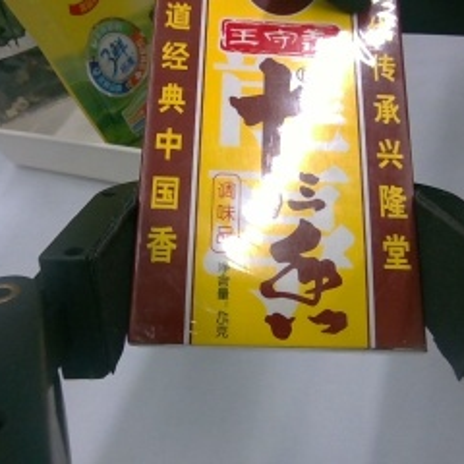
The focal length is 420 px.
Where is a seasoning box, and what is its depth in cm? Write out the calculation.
Position in the image: (277, 265)
Edges: (142, 174), (410, 174)
Span in the image = 410 - 142 = 268 px
Real span ≈ 5.3 cm
Distance = focal length · real span / span in the image = 420 · 5.3 / 268 = 8.3 cm
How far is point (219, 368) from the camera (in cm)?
21.8
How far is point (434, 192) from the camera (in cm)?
8.5
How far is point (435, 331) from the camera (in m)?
0.08
